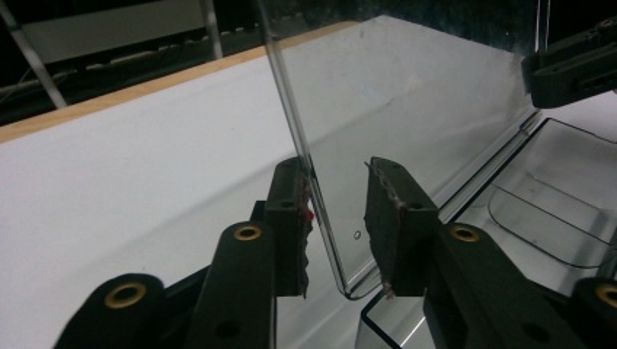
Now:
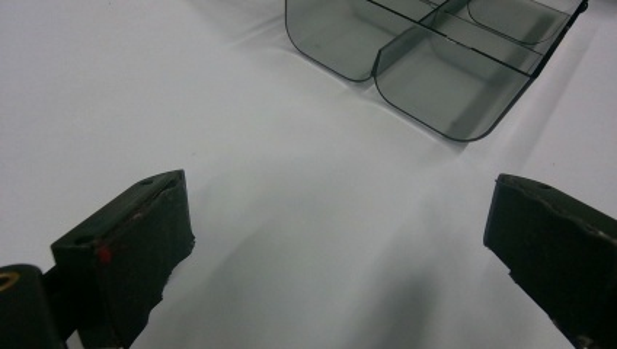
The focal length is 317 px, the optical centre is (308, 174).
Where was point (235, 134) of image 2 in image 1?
out of view
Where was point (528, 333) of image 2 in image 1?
out of view
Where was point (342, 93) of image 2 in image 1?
out of view
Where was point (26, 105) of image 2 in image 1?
out of view
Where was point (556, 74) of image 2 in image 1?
out of view
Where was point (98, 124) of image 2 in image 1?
out of view
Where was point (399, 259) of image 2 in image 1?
out of view
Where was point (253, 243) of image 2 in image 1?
out of view
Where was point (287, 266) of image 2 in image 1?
out of view
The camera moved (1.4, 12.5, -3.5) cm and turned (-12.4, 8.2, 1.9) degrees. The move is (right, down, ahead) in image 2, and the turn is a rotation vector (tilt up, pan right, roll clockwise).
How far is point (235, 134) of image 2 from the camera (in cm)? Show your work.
Match in image 1: out of view, so can't triangulate
Estimated depth ≈ 14.6 cm
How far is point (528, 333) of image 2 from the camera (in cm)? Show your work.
Match in image 1: out of view, so can't triangulate
Estimated depth ≈ 10.6 cm
